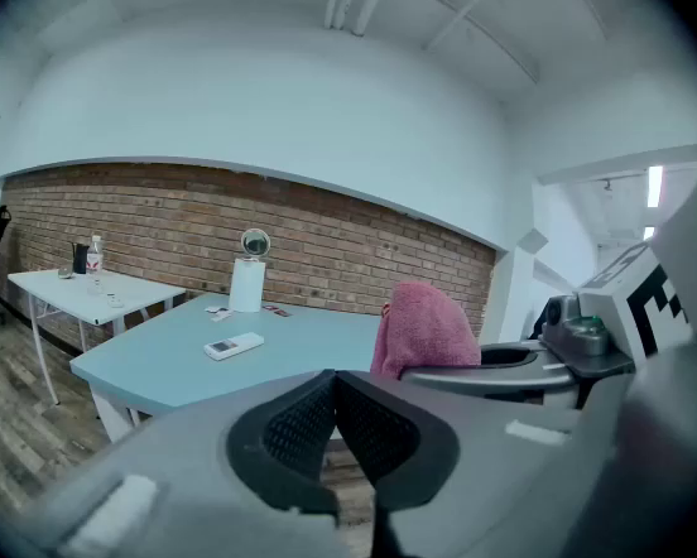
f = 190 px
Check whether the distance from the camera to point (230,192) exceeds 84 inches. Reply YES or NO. NO
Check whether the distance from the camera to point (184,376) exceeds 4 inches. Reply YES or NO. YES
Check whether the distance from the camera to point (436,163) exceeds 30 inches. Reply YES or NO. YES
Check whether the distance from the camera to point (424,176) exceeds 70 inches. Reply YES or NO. NO
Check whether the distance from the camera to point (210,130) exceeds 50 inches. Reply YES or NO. NO
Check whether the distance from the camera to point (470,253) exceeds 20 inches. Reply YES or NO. YES
